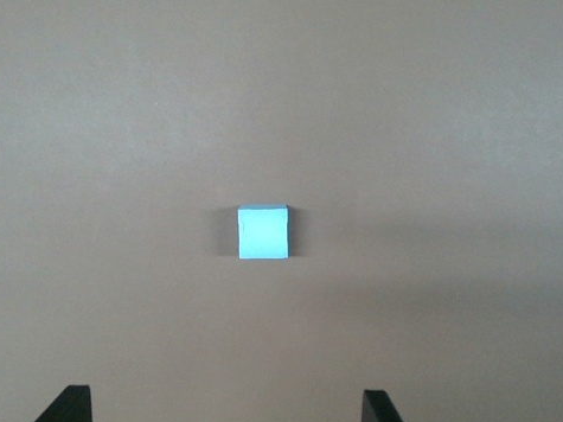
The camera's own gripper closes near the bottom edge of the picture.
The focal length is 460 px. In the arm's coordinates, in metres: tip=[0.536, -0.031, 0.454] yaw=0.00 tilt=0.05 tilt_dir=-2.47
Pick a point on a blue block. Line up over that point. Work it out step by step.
Blue block: at (264, 240)
Where the gripper would land: (261, 253)
Error right in the image ≈ 0.005 m
Error up in the image ≈ 0.017 m
Image right, in the arm's axes = (cos(yaw), sin(yaw)) = (cos(0.00), sin(0.00)) = (1.000, 0.000)
Image up, in the arm's axes = (-sin(yaw), cos(yaw)) = (0.000, 1.000)
Move = error right · image right + error up · image up = 0.005 · (1.000, 0.000) + 0.017 · (0.000, 1.000) = (0.005, 0.017) m
Target = tip + move = (0.536, -0.031) + (0.005, 0.017) = (0.541, -0.014) m
Distance to move = √(0.005² + 0.017²) = 0.018 m
Lined up before moving (within 0.02 m)? 0.018 < 0.02, so yes
